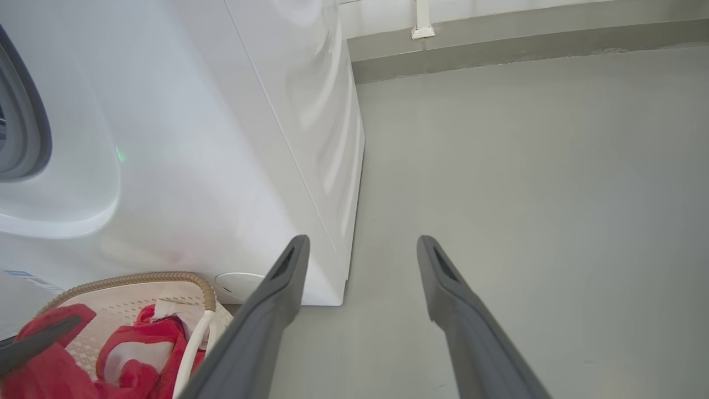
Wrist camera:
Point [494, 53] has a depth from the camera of 773 millimeters.
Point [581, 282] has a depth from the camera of 346 millimeters.
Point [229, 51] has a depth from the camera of 159 millimeters.
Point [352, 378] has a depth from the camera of 329 millimeters.
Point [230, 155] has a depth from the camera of 181 millimeters.
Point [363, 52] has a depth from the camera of 836 millimeters.
